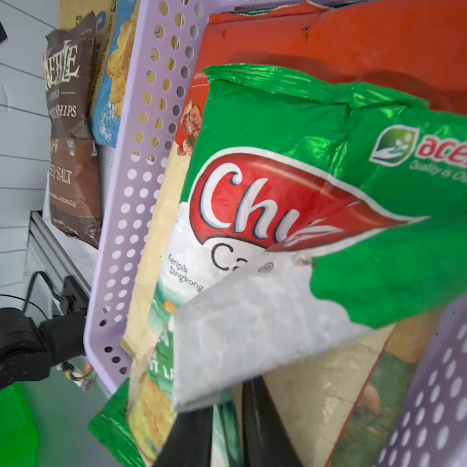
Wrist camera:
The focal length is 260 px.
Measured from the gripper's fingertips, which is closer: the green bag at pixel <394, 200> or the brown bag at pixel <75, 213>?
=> green bag
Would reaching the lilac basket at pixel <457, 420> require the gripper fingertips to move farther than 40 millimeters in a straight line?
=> yes
